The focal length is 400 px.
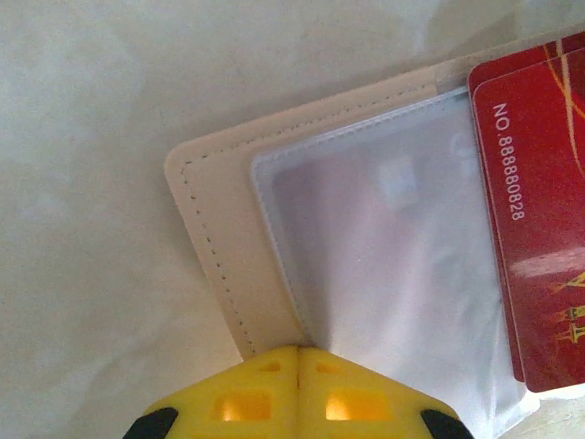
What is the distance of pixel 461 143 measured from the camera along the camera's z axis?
8.7cm

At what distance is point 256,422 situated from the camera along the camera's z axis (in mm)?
60

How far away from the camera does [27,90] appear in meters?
0.068

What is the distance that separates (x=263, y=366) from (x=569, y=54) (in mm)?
90

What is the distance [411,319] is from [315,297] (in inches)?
1.01

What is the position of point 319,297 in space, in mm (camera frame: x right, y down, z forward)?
(6, 17, 87)

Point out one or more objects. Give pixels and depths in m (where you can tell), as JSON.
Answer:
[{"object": "clear pocket", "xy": [382, 251]}, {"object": "open card holder", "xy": [208, 221], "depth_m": 0.079}]

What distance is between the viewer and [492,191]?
9.0cm

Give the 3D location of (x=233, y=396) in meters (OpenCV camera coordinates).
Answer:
(-0.011, 0.032, 0.071)

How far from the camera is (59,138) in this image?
0.071m

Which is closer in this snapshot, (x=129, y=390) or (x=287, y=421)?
(x=287, y=421)

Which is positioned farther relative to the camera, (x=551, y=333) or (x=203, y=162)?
(x=551, y=333)

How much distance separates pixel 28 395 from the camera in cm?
8.2

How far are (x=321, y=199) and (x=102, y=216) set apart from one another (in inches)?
1.71

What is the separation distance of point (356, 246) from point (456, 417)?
3.8 centimetres

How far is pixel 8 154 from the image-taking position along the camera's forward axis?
0.228 ft

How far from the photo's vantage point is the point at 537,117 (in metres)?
0.084

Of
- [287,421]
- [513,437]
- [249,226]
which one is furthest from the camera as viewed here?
[513,437]
